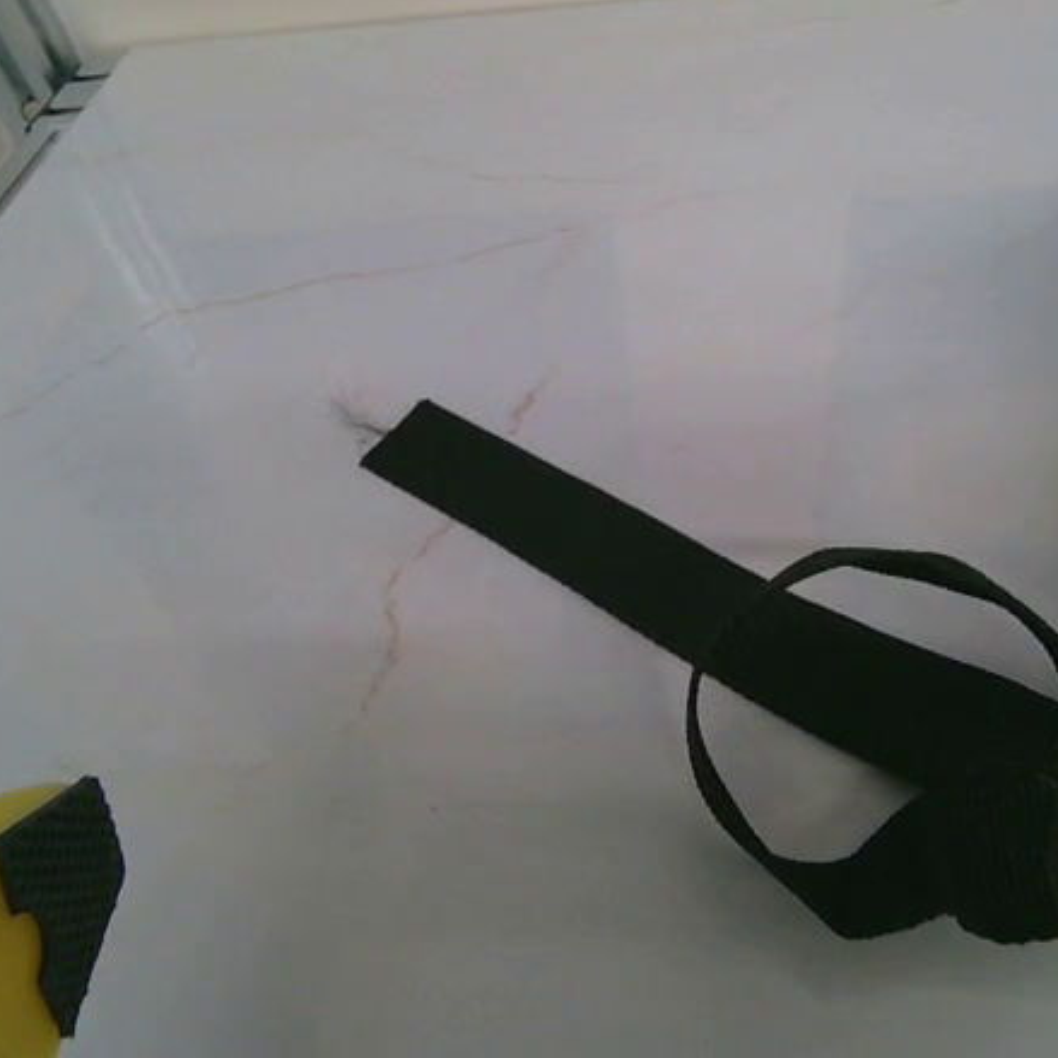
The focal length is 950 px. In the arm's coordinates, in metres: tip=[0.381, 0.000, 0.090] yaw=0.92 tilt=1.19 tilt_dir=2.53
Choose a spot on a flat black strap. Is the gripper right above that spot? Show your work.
Flat black strap: at (586, 529)
Going straight down, the gripper lands at: (628, 1018)
Offset right in the picture ≈ -0.005 m
Offset up in the picture ≈ 0.097 m
Picture right, in the arm's axes = (cos(yaw), sin(yaw)) = (cos(0.92), sin(0.92)) = (0.606, 0.796)
Picture up, in the arm's axes = (-sin(yaw), cos(yaw)) = (-0.796, 0.606)
Move = offset right × picture right + offset up × picture up = -0.005 × (0.606, 0.796) + 0.097 × (-0.796, 0.606) = (-0.080, 0.055) m
Target = tip + move = (0.381, 0.000) + (-0.080, 0.055) = (0.301, 0.055) m
Length of the move = √((-0.080)² + 0.055²) = 0.097 m
Lined up (within 0.02 m)? 0.097 ≥ 0.02, so no
